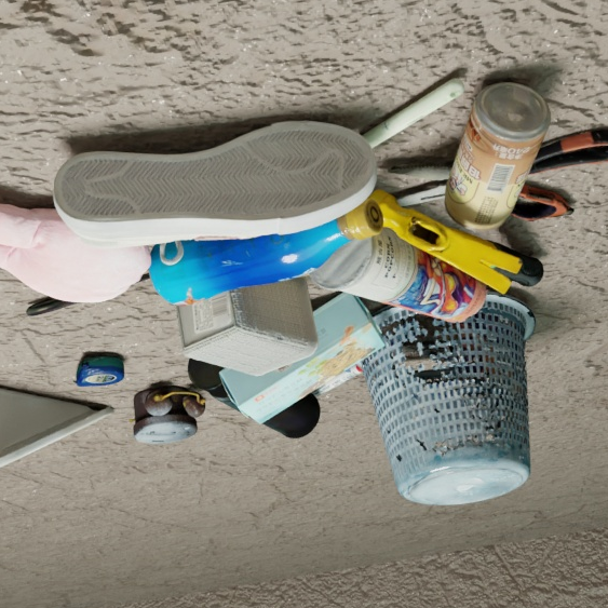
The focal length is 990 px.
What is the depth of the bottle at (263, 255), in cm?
82.9
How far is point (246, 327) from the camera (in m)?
0.911
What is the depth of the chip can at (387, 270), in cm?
92.9
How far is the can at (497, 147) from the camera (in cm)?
77.4
